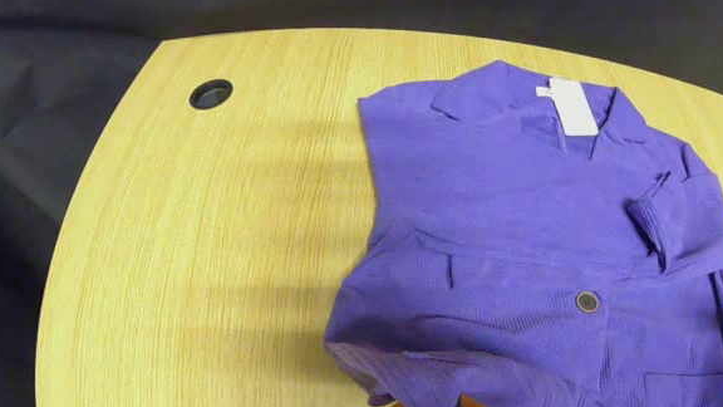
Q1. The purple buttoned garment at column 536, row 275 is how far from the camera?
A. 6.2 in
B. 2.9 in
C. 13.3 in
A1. C.

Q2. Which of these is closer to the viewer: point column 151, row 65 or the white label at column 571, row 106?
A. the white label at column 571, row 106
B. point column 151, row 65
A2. A.

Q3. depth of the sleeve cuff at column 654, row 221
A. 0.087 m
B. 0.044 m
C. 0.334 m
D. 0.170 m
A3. C.

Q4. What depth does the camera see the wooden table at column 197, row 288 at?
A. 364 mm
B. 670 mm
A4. A.

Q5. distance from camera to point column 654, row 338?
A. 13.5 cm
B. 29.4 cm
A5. B.

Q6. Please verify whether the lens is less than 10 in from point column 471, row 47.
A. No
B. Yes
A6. A.

